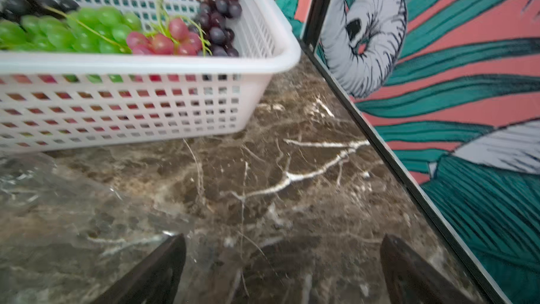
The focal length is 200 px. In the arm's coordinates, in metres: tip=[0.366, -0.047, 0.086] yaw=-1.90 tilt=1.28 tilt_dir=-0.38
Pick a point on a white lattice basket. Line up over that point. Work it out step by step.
White lattice basket: at (271, 63)
Spot straight below the gripper: (265, 283)
Gap right in the picture ≈ -0.015 m, ignoring height (the point only appears right of the landing spot because of the viewpoint)
Gap up in the picture ≈ 0.097 m
Picture right, in the arm's axes = (cos(yaw), sin(yaw)) = (cos(-1.90), sin(-1.90)) = (-0.323, -0.946)
Picture up, in the arm's axes = (-sin(yaw), cos(yaw)) = (0.946, -0.323)
Move = gap right × picture right + gap up × picture up = -0.015 × (-0.323, -0.946) + 0.097 × (0.946, -0.323) = (0.097, -0.017) m
New position = tip + move = (0.366, -0.047) + (0.097, -0.017) = (0.463, -0.064) m
Length of the move = √(0.097² + (-0.017)²) = 0.098 m
Already lined up (within 0.02 m)? 0.098 ≥ 0.02, so no
